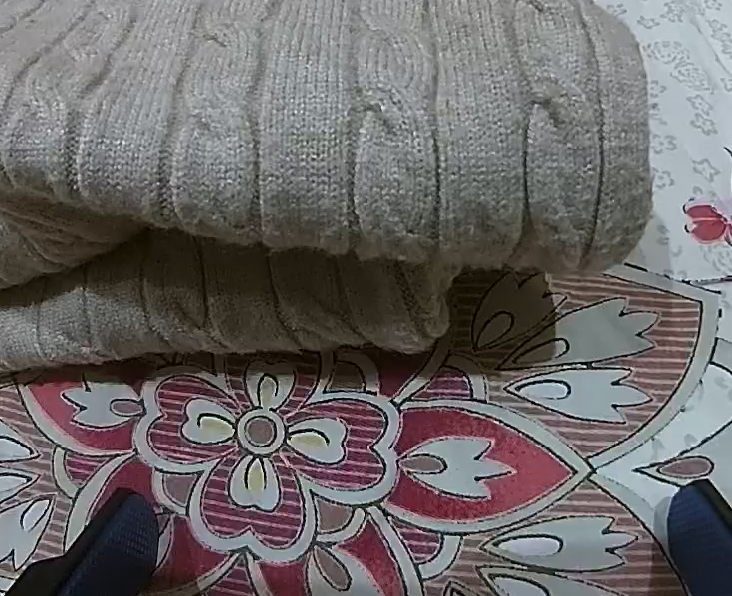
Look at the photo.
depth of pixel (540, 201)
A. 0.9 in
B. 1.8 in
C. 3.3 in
C
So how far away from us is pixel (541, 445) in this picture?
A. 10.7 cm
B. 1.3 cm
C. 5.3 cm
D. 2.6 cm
A
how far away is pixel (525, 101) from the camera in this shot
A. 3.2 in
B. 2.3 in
A
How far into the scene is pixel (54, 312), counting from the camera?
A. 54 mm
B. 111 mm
B
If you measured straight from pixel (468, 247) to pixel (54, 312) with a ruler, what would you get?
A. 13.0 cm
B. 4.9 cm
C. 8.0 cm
C
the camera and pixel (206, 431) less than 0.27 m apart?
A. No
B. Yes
B
